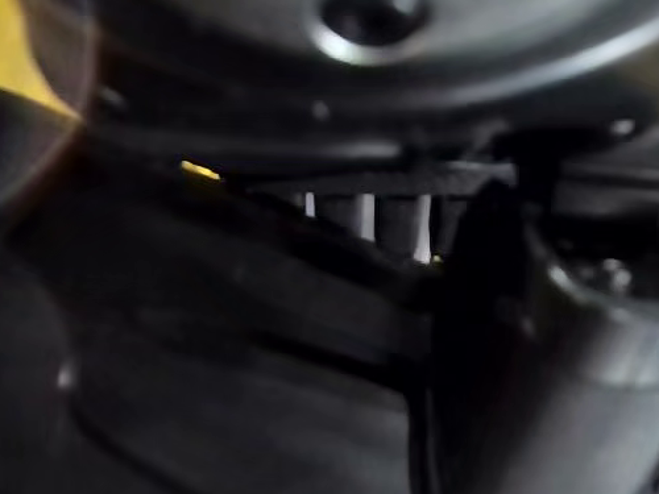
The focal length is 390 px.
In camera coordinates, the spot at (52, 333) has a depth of 8.6 centimetres.
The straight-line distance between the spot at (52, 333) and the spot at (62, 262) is 1.6 centimetres.
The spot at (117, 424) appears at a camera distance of 7.9 centimetres.
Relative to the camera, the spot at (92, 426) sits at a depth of 8.3 centimetres.
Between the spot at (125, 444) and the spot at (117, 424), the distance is 0.4 centimetres.
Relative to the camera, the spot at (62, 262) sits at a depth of 8.3 centimetres.
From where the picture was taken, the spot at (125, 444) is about 7.7 centimetres away.
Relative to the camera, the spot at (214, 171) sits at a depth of 7.4 centimetres.
